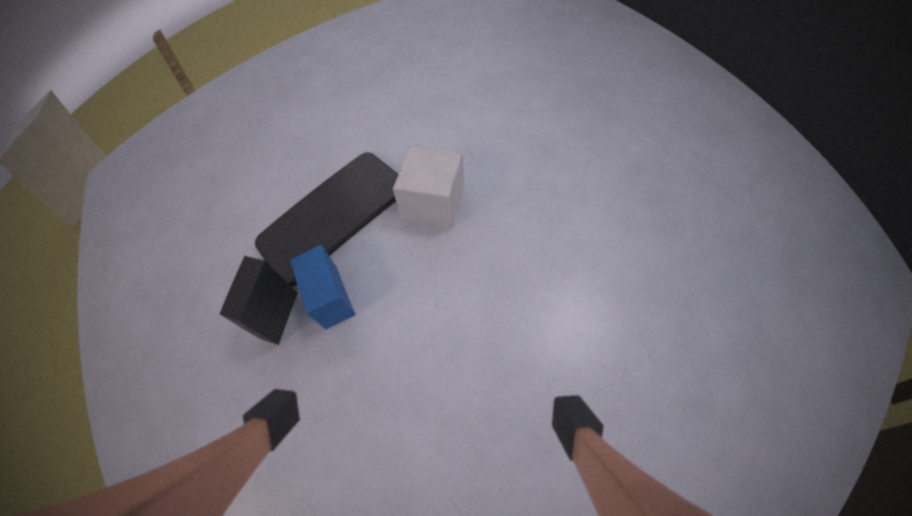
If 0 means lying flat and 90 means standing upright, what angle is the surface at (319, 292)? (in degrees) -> 0
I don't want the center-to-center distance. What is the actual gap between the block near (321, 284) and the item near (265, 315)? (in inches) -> 0.5
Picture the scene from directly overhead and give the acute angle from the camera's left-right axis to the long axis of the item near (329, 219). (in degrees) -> 45
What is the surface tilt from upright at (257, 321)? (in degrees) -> 0
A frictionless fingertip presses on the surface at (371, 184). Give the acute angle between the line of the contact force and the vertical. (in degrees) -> 0
